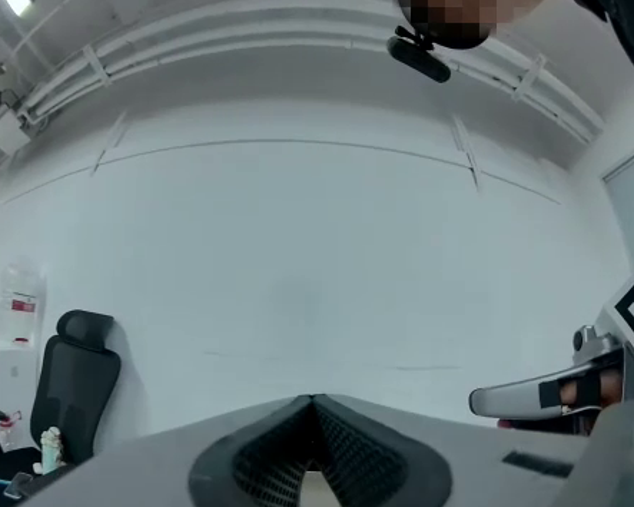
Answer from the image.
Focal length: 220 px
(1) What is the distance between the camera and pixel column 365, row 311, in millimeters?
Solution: 824
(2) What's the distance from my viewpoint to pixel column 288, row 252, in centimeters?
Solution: 90.6
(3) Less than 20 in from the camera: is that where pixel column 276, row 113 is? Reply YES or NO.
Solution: NO.
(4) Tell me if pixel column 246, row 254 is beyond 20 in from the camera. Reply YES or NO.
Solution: YES.
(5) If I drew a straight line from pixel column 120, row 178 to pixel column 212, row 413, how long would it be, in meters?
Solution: 1.464
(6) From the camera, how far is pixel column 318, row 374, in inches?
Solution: 28.4
